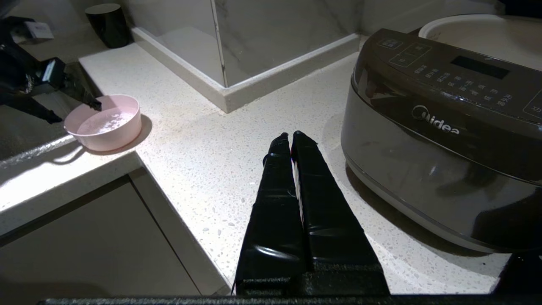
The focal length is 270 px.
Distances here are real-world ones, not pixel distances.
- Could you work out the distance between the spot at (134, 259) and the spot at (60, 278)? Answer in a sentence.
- The spot at (134, 259) and the spot at (60, 278) sit about 132mm from each other.
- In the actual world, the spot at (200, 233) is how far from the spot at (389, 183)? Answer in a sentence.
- Measured in 3D, the distance from the spot at (200, 233) to the spot at (389, 183) is 227mm.
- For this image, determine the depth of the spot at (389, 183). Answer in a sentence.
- The distance from the camera to the spot at (389, 183) is 287mm.
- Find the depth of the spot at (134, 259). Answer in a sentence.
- The camera sees the spot at (134, 259) at a depth of 597mm.
